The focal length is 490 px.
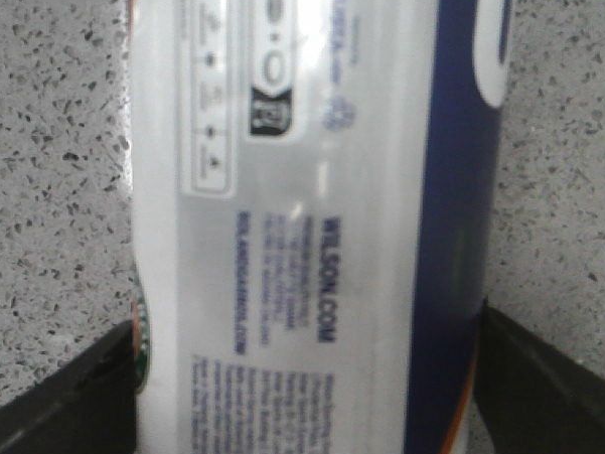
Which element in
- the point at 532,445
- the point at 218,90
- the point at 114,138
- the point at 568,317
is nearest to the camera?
the point at 218,90

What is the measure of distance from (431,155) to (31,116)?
0.102 meters

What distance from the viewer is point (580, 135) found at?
0.136 m

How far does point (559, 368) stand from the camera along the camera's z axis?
0.283 ft

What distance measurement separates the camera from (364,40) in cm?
6.2

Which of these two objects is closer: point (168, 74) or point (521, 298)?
point (168, 74)

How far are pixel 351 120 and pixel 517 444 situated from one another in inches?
2.88

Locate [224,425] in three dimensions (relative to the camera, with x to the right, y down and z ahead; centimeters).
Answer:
(-1.1, 2.9, 7.4)

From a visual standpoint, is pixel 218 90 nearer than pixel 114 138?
Yes

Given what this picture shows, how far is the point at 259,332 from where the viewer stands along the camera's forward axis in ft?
0.229

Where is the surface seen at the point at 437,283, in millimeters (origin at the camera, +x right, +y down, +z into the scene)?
(21, 9, 75)

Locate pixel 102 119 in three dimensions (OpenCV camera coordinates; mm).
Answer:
(-50, -27, 124)

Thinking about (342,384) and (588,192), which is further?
(588,192)

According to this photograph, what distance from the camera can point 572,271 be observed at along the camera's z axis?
14.4 centimetres

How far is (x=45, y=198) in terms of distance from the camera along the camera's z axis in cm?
12.8

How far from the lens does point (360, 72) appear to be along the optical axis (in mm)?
63

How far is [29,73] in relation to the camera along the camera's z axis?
121mm

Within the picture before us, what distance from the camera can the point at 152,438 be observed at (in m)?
0.079

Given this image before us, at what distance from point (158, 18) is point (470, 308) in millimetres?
65

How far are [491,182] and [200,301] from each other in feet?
0.164

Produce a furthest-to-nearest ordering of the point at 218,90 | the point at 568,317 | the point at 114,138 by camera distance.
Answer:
the point at 568,317 → the point at 114,138 → the point at 218,90

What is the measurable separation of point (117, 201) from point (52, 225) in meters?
0.018

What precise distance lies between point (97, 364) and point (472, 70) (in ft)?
0.267
